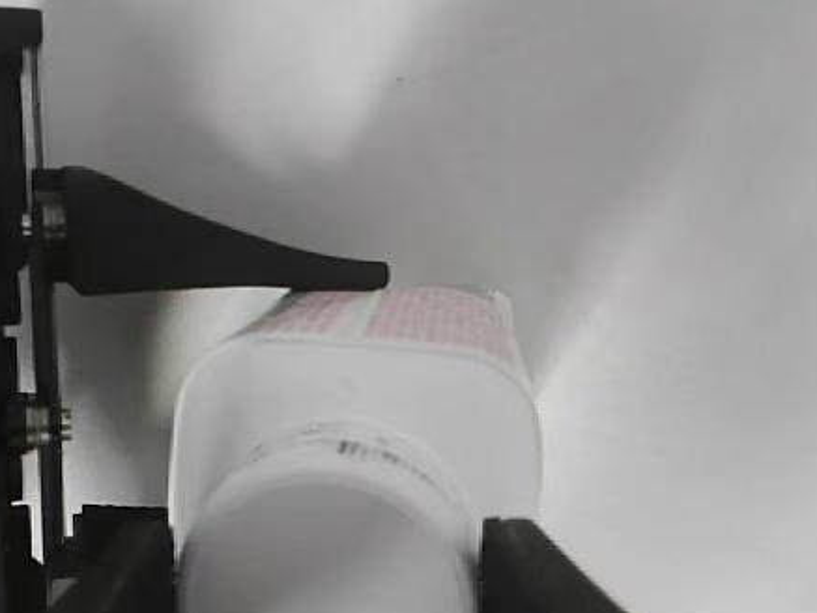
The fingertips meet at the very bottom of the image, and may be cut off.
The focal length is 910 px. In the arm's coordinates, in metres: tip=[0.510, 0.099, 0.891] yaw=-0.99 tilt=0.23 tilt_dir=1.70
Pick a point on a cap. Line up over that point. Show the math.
Cap: pixel (326, 612)
Where the gripper would land: (331, 590)
Offset right in the picture: about 0.001 m
Offset up in the picture: about 0.001 m
Picture right, in the arm's axes = (cos(yaw), sin(yaw)) = (cos(-0.99), sin(-0.99)) = (0.549, -0.836)
Picture up, in the arm's axes = (-sin(yaw), cos(yaw)) = (0.836, 0.549)
Move = offset right * picture right + offset up * picture up = 0.001 * (0.549, -0.836) + 0.001 * (0.836, 0.549) = (0.001, 0.000) m
Goal = tip + move = (0.510, 0.099) + (0.001, 0.000) = (0.511, 0.099) m
Length of the move = sqrt(0.001^2 + 0.000^2) = 0.001 m
Already lined up (within 0.02 m)? 0.001 < 0.02, so yes
